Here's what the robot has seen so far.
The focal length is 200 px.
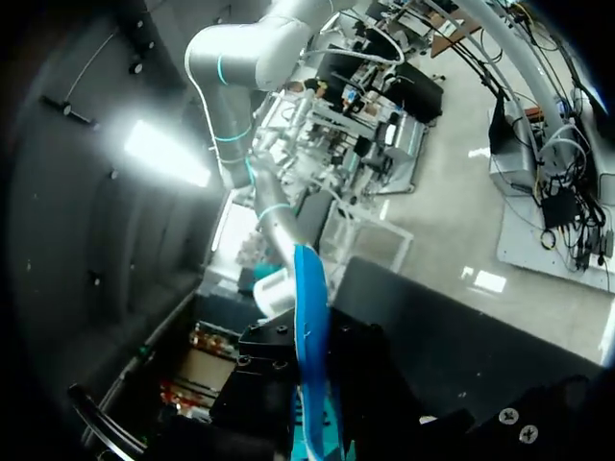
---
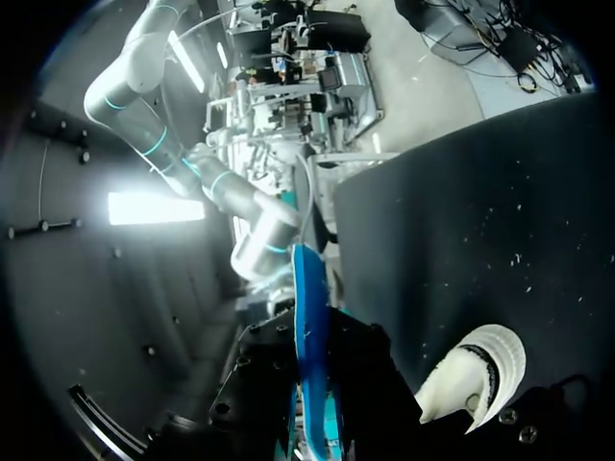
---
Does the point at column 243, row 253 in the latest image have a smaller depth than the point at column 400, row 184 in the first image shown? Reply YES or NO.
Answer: YES
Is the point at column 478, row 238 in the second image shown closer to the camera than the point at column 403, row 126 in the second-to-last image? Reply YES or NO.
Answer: YES
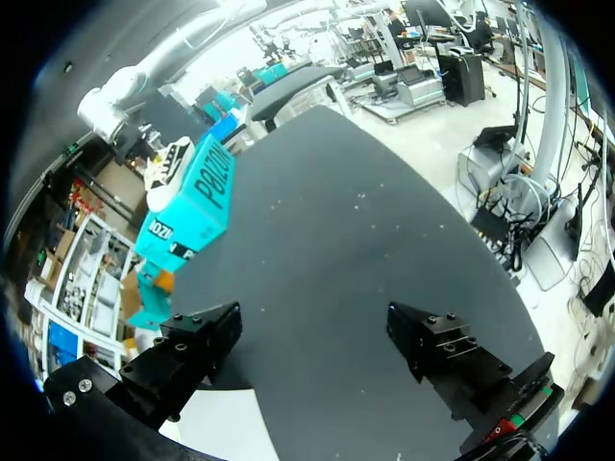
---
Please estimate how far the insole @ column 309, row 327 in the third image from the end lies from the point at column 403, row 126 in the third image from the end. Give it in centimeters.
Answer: 195cm
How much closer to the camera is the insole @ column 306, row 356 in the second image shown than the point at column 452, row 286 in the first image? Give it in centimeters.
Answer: 86cm
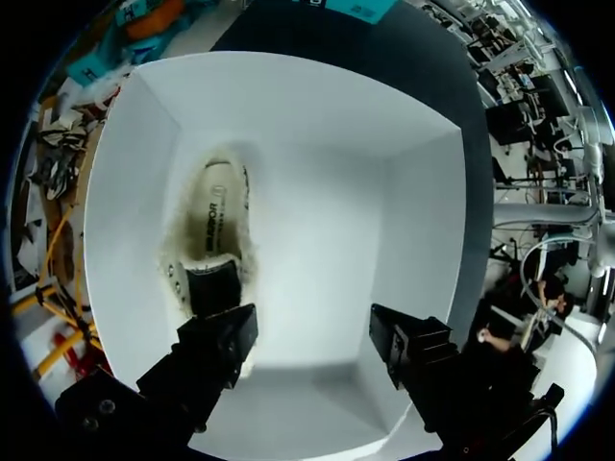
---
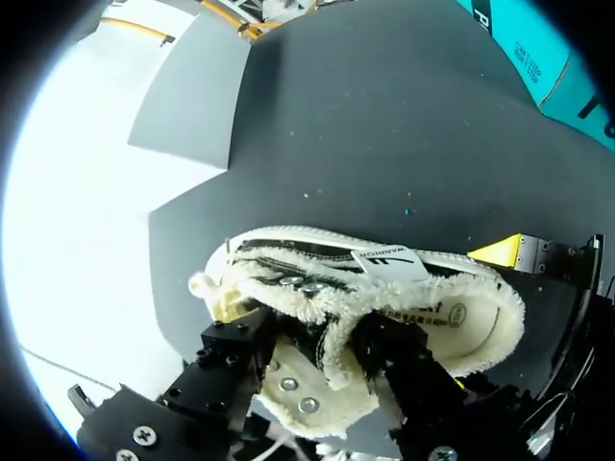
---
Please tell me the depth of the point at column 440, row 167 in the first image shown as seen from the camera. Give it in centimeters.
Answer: 130cm
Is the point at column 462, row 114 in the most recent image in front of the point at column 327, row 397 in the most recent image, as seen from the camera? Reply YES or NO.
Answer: NO
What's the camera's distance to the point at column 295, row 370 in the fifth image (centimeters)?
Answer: 9cm
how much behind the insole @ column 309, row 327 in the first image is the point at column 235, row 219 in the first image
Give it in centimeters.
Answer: 498cm
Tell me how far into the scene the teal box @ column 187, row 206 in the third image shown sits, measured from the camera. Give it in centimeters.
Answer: 39cm
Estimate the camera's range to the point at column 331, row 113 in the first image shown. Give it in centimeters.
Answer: 170cm
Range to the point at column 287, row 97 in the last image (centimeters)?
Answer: 20cm
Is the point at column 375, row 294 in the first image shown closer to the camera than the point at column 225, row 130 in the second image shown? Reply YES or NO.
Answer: YES
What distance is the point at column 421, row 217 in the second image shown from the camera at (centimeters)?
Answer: 22cm
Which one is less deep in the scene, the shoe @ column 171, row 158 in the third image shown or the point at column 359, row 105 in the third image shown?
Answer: the shoe @ column 171, row 158 in the third image shown
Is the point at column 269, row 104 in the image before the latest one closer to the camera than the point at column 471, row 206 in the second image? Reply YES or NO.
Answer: NO
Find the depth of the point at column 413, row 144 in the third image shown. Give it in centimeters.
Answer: 132cm
